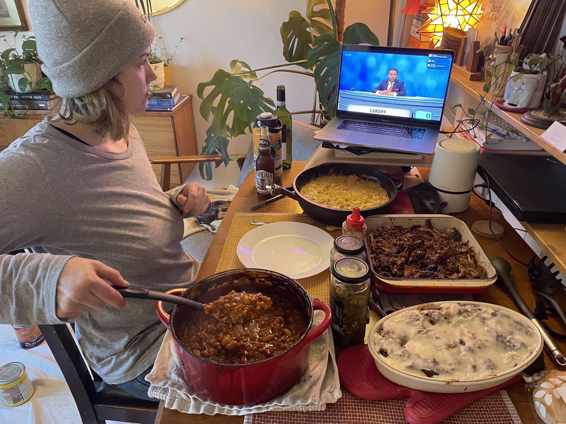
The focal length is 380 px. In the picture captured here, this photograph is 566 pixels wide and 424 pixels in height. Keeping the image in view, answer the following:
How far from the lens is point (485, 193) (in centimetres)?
152

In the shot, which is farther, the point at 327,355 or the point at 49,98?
the point at 49,98

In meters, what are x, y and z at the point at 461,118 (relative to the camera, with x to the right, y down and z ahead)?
(0.96, -0.50, 2.06)

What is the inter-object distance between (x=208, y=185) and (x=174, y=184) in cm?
37

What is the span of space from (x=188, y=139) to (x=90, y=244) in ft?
7.16

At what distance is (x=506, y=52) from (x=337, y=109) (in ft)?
2.14

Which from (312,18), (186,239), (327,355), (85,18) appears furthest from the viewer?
(312,18)

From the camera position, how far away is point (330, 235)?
45.9 inches

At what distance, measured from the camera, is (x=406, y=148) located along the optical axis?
139 centimetres

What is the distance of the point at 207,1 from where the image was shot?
279 centimetres

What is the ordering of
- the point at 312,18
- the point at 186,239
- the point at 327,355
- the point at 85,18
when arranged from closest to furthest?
the point at 327,355 < the point at 85,18 < the point at 186,239 < the point at 312,18

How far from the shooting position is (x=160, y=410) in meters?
0.70

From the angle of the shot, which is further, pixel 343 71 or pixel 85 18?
pixel 343 71

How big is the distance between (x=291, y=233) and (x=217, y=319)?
0.46 metres

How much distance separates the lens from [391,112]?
5.26 ft

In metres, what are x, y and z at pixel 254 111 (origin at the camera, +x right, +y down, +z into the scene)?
(-0.15, -0.55, 2.09)

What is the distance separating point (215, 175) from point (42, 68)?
2399 mm

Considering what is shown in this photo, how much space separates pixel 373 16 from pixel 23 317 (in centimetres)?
281

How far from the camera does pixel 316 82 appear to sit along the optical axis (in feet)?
6.95

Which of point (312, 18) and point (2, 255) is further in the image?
point (312, 18)

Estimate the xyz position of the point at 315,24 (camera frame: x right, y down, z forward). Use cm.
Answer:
(21, -123, 251)

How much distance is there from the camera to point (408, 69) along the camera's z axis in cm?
153

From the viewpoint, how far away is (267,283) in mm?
844
